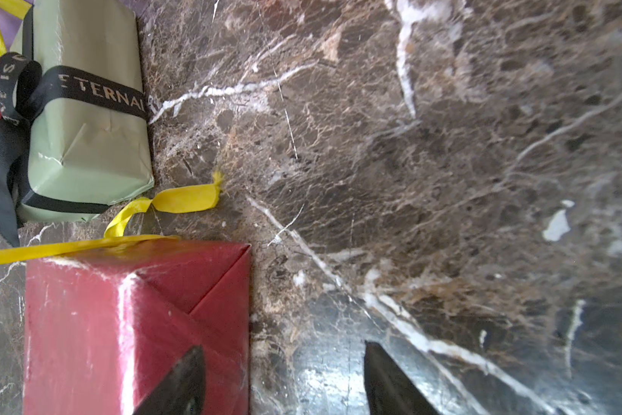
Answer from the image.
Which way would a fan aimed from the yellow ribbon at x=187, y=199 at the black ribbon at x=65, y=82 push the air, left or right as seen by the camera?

left

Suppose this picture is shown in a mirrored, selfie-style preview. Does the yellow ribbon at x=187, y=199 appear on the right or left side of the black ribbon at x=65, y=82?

left

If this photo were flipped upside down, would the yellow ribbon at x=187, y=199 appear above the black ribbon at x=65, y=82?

yes

